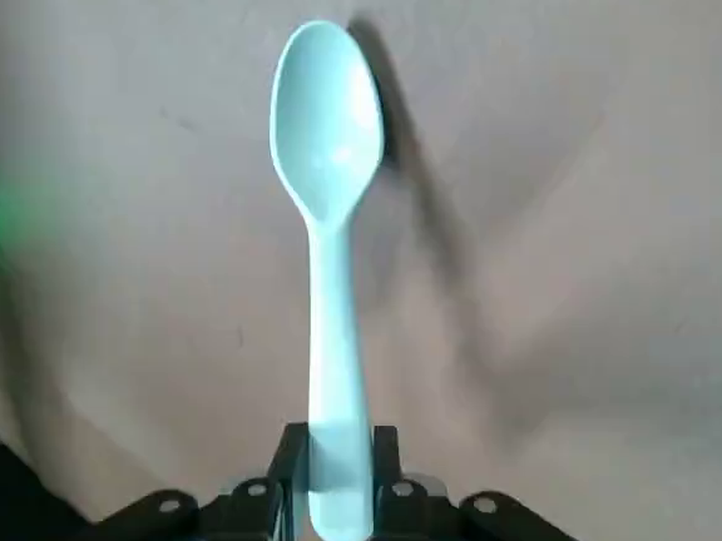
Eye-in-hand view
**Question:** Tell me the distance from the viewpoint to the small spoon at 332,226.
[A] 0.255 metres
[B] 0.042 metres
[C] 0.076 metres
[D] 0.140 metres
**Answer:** D

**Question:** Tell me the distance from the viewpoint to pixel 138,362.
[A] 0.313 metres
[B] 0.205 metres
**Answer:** A

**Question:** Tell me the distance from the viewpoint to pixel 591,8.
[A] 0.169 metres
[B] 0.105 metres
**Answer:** B

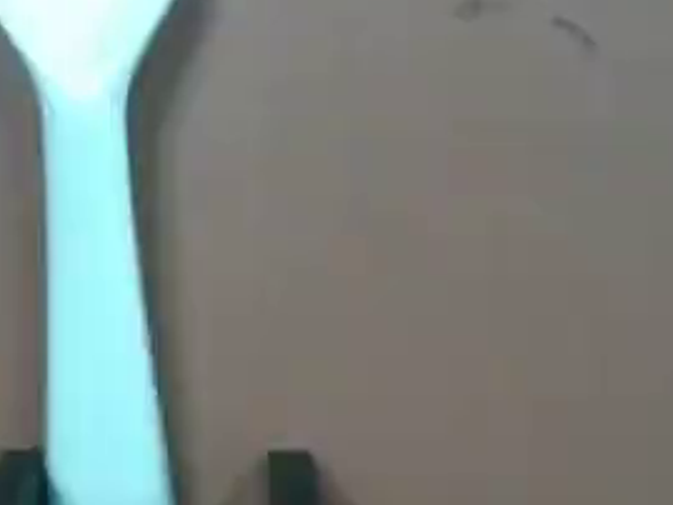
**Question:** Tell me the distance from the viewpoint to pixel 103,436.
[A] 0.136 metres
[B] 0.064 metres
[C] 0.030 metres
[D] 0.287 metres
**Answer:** A

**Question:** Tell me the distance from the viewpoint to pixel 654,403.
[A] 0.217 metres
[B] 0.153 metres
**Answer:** B

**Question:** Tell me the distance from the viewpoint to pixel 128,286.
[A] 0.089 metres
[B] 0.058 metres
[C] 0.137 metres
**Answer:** C

